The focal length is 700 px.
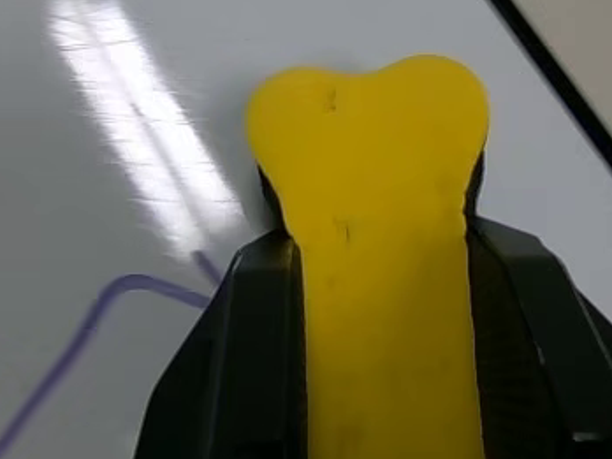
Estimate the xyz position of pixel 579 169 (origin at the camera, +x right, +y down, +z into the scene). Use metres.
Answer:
(0.045, -0.010, 0.113)

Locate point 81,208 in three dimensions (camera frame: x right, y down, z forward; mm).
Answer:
(-36, -3, 111)

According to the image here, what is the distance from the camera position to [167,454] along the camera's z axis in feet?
0.210

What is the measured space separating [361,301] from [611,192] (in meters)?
0.050

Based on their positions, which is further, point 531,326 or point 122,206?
point 122,206

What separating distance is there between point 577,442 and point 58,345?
7.6 cm

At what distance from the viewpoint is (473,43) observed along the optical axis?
0.118 meters

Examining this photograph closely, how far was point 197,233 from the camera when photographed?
11.3 cm

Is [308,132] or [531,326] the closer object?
[531,326]

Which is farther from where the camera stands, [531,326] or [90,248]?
[90,248]

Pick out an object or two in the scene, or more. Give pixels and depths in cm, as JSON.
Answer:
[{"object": "eraser", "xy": [375, 292], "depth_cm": 9.2}]

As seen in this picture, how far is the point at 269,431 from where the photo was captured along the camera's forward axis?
64mm

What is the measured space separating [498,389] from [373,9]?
0.070 m

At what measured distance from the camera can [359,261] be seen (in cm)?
9.3

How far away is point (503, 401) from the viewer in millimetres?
78

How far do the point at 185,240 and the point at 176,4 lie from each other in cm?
4.2

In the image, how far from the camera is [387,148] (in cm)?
9.8

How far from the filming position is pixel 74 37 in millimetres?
117
